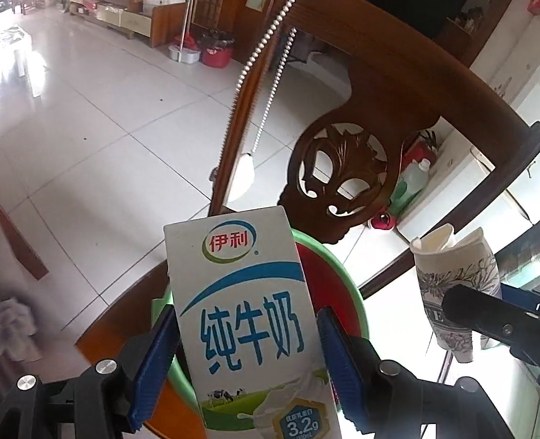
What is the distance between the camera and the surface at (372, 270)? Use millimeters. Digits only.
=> 1255
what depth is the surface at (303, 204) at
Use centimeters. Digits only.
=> 48.1
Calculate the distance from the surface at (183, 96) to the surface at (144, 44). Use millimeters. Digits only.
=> 924
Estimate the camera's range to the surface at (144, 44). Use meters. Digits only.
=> 1.881
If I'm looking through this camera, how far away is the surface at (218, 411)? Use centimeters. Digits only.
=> 8.3
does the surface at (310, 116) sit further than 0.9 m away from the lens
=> Yes
